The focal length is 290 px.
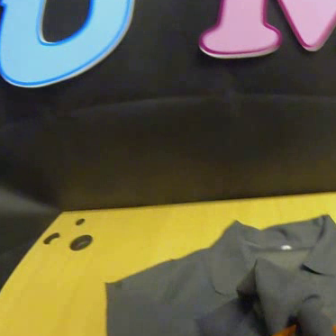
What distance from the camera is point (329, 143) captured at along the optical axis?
1.496 feet

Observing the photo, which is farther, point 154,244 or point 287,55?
point 154,244

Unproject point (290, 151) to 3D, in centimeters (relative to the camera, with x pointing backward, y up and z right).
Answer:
(-49.0, 3.6, 22.0)

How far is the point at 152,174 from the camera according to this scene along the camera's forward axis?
582 millimetres

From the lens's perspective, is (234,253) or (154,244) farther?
(154,244)

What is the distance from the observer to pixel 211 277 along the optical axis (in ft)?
1.199

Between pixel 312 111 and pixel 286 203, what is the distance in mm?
213

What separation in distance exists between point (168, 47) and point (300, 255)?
412mm

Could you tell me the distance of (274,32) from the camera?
14.90 inches

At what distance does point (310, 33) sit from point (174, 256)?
45.4 centimetres

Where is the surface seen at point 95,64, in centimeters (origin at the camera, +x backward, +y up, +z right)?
(-46.0, 19.3, -14.4)

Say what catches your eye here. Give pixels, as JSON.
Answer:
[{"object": "garment", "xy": [164, 331]}]

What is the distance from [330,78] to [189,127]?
0.252 m

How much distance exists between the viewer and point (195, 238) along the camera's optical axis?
0.499 metres

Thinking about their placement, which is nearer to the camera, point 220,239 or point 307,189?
point 220,239

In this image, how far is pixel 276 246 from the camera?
0.399 meters

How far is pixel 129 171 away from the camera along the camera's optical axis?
58.9cm

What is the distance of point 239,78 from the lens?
0.434 metres
